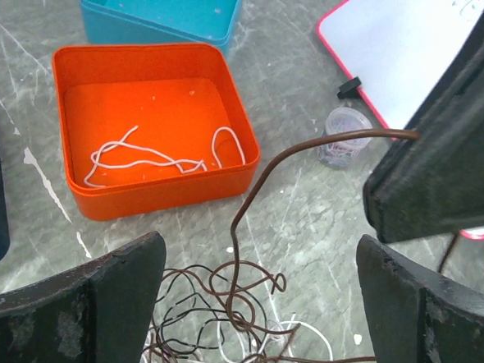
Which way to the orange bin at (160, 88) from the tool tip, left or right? left
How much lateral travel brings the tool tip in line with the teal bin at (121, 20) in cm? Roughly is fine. 18 centimetres to the left
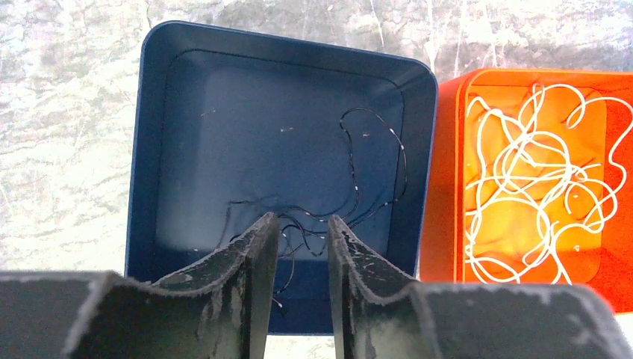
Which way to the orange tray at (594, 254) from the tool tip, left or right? right
